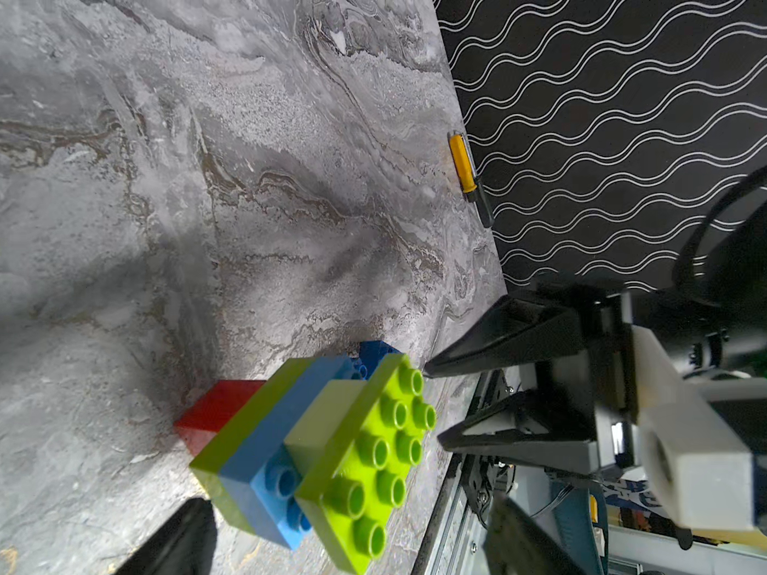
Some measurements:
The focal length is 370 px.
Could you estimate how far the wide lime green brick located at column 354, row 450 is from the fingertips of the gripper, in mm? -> about 20 millimetres
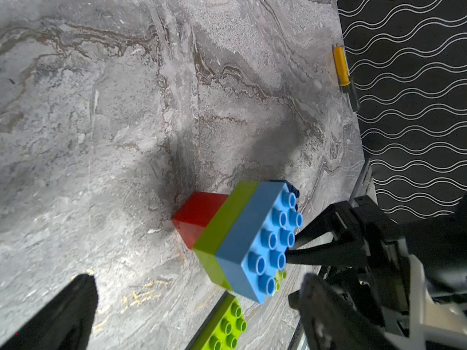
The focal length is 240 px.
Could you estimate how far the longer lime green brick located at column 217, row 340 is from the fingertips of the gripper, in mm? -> about 144 millimetres
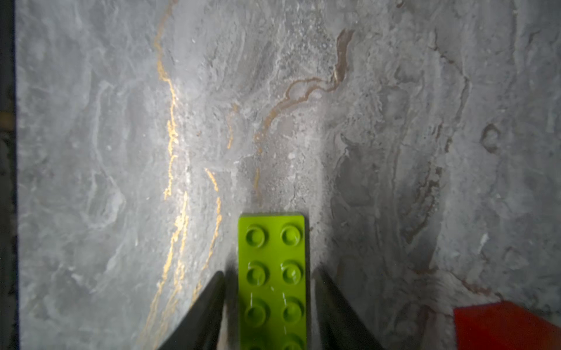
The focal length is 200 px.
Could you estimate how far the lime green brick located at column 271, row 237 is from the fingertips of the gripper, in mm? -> about 21 millimetres
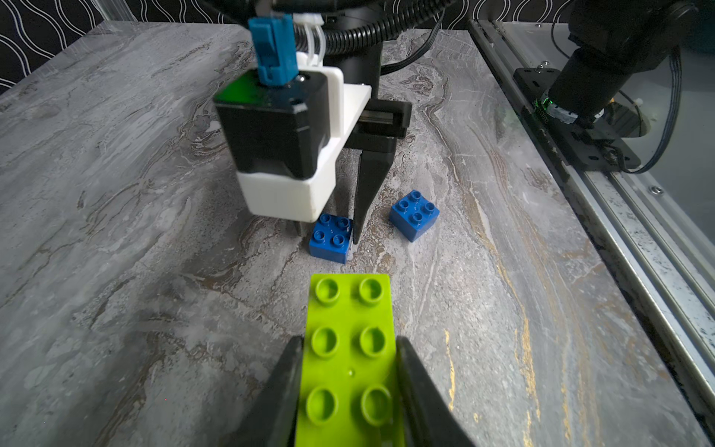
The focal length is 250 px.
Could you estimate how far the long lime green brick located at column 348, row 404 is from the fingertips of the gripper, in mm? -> about 20 millimetres
